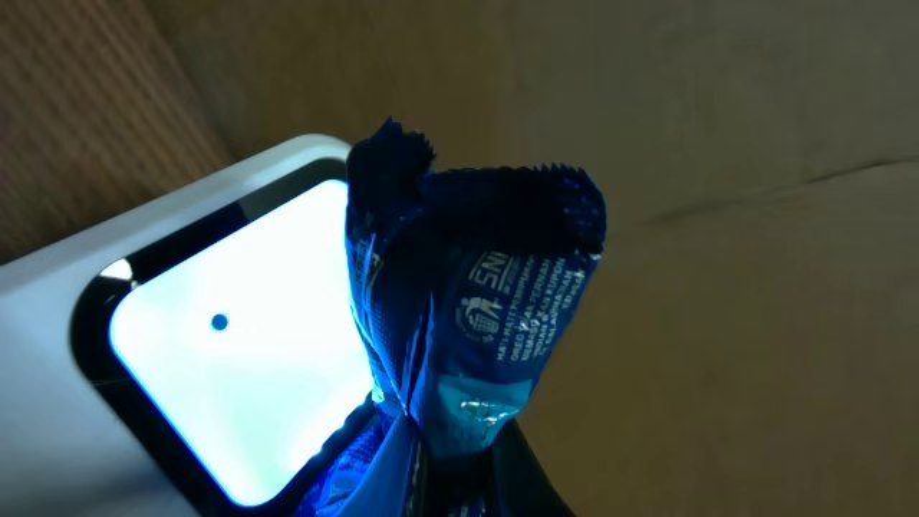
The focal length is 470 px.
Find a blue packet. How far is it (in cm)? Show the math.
Location: (474, 243)
Opposite edges: (418, 425), (484, 170)
Apparent size = √((484 − 418)² + (425 − 170)²) = 263 px
Physical size ≈ 4.4 cm
Distance from the camera = focal length × physical size ÷ apparent size = 470 × 4.4 ÷ 263 = 7.9 cm
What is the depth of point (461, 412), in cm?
7.5
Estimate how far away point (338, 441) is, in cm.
12.8
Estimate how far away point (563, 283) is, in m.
0.071
